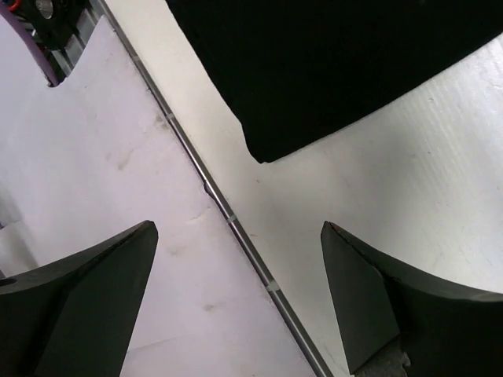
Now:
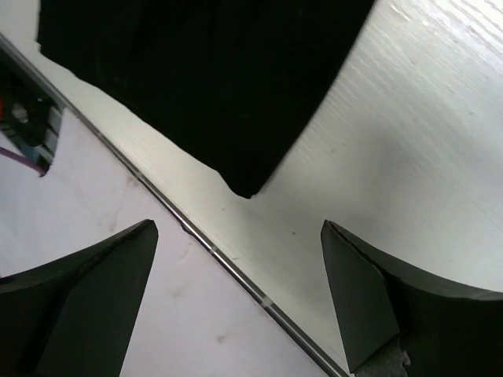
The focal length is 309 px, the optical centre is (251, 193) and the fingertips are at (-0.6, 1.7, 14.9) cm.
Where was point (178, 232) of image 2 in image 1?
[199, 191]
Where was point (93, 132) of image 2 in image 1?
[128, 53]
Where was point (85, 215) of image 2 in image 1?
[93, 143]
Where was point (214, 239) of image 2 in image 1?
[235, 208]
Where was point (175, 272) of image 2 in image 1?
[181, 230]
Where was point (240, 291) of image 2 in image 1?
[250, 270]
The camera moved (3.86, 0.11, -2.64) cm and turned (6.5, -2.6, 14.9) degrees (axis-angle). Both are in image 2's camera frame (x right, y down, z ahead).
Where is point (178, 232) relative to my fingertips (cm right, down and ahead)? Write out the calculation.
Match in image 1: (199, 191)
Lens distortion: small
Without the rotation = (199, 191) rotated by (-6.5, 2.6, -14.9) degrees = (219, 237)
Parallax in x = 219 - 178 = 41 px
Pixels from centre = 219 - 251 = -32 px
Depth = (focal length * move right - pixels from centre * move ahead) / parallax = (309 * 3.86 - (-32) * (-2.64)) / 41 = (1192.74 - 84.48) / 41 = 1108.26 / 41 = 27.0 cm
Right of the camera = (x - centre x) * depth / focal length = (178 - 251) * 27.0 / 309 = -6.4 cm
Down from the camera = (y - centre y) * depth / focal length = (232 - 193) * 27.0 / 309 = 3.4 cm
Offset = (right, down, depth) - fingertips = (-6.4, 3.4, 27.0) - (-0.6, 1.7, 14.9) = (-5.8, 1.7, 12.1) cm
Between the fingers? no
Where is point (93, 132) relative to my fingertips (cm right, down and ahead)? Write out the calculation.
Match in image 1: (128, 53)
Lens distortion: small
Without the rotation = (128, 53) rotated by (-6.5, 2.6, -14.9) degrees = (123, 127)
Parallax in x = 123 - 93 = 30 px
Pixels from centre = 123 - 251 = -128 px
Depth = (focal length * move right - pixels from centre * move ahead) / parallax = (309 * 3.86 - (-128) * (-2.64)) / 30 = (1192.74 - 337.92) / 30 = 854.82 / 30 = 28.5 cm
Right of the camera ~ -14.8 cm
Down from the camera ~ -5.7 cm
Offset = (right, down, depth) - fingertips = (-14.8, -5.7, 28.5) - (-0.6, 1.7, 14.9) = (-14.2, -7.4, 13.6) cm
Between the fingers? no
